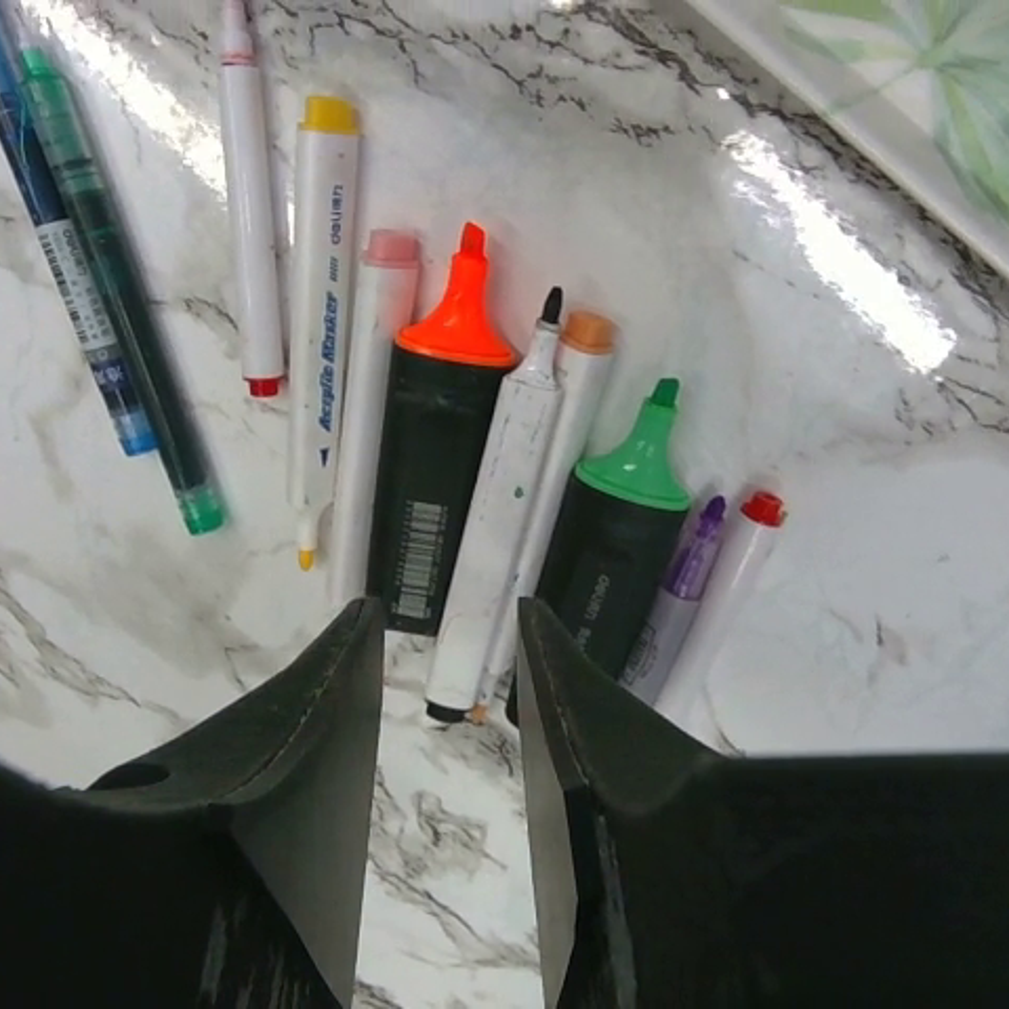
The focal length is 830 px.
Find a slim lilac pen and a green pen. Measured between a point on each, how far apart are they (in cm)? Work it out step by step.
Slim lilac pen: pixel (656, 650), depth ≈ 20.5 cm
Green pen: pixel (87, 198), depth ≈ 18.7 cm
Difference across the image ≈ 17.1 cm
Depth difference = 20.5 - 18.7 = 1.8 cm
Distance = √(difference across the image² + depth difference²) = √(17.1² + 1.8²) = 17.2 cm
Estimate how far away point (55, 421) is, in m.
0.219
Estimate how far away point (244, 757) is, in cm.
8.0
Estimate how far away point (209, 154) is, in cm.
18.6
